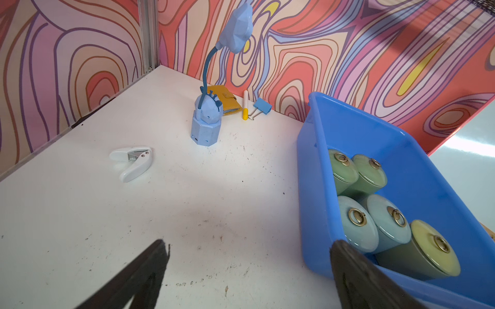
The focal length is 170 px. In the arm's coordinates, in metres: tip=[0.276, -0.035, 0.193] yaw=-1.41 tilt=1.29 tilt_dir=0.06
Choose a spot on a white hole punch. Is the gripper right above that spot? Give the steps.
White hole punch: at (141, 164)
Spot straight below the gripper: (201, 301)
Gap right in the picture ~ -0.132 m
Gap up in the picture ~ 0.157 m
Picture right, in the arm's axes = (cos(yaw), sin(yaw)) = (cos(-1.41), sin(-1.41)) = (0.160, -0.987)
Picture up, in the arm's axes = (-sin(yaw), cos(yaw)) = (0.987, 0.160)
Move = gap right * picture right + gap up * picture up = -0.132 * (0.160, -0.987) + 0.157 * (0.987, 0.160) = (0.134, 0.155) m
Goal = tip + move = (0.276, -0.035) + (0.134, 0.155) = (0.410, 0.120) m
Distance to move = sqrt(0.134**2 + 0.155**2) = 0.205 m
Lined up (within 0.02 m)? 0.205 >= 0.02, so no
